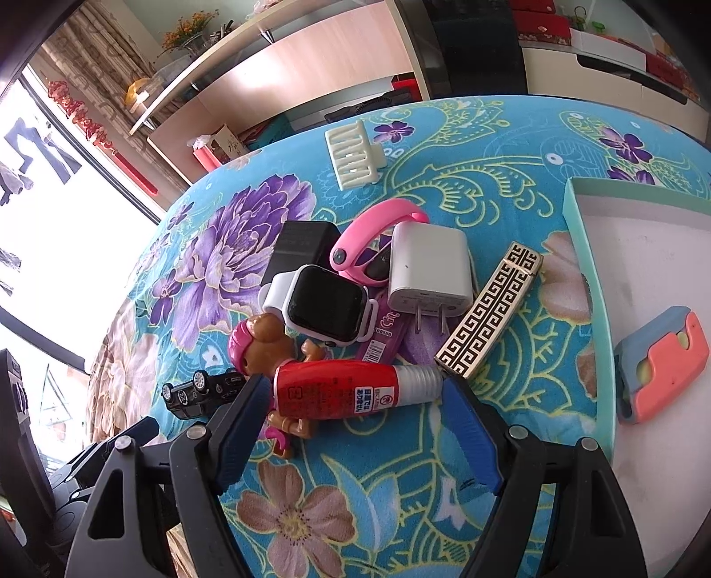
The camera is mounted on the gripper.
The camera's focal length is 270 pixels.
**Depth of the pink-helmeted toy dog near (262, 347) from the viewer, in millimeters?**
137

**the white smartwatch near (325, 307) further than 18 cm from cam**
No.

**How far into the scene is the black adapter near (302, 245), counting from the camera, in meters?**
0.168

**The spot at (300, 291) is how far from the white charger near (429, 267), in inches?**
2.4

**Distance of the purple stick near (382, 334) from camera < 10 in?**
Yes.

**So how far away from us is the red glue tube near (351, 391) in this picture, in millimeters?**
108

